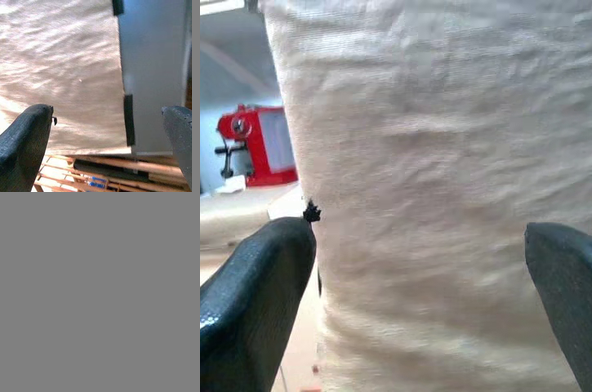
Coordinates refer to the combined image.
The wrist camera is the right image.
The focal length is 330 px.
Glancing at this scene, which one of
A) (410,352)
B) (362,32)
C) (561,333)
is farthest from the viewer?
(410,352)

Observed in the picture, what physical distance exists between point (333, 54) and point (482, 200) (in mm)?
168

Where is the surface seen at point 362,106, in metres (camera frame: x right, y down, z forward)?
(-0.026, -0.071, 0.264)

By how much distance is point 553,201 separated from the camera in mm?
281

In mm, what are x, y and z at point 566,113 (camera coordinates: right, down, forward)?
(137, -67, 265)

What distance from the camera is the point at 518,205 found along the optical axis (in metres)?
0.28

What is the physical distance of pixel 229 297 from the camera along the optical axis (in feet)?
0.20

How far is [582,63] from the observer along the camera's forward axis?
0.26m

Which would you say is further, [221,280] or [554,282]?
[554,282]

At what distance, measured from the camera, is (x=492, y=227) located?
0.29 metres

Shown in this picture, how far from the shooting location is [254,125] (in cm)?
111.0

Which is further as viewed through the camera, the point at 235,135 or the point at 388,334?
the point at 235,135

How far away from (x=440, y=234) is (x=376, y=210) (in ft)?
0.19

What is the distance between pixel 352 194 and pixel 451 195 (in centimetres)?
8.5

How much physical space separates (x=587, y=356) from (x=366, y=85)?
23.3cm

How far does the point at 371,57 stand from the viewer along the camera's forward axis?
10.04 inches

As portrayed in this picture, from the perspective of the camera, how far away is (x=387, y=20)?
248 mm
